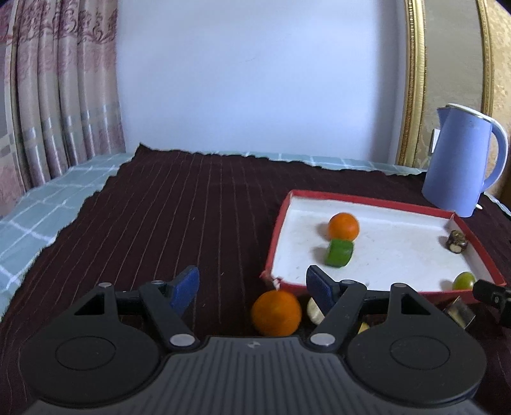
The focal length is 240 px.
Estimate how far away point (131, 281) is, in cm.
24.4
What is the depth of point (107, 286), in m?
0.085
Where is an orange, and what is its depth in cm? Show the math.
Pixel: (276, 313)
Opposite edges: (250, 314), (302, 312)
Apparent span = √((302 − 250)² + (314 − 312)²) = 52 px
Actual span ≈ 4.4 cm
Depth = focal length × actual span ÷ apparent span = 240 × 4.4 ÷ 52 = 20.3 cm
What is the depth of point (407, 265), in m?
0.267
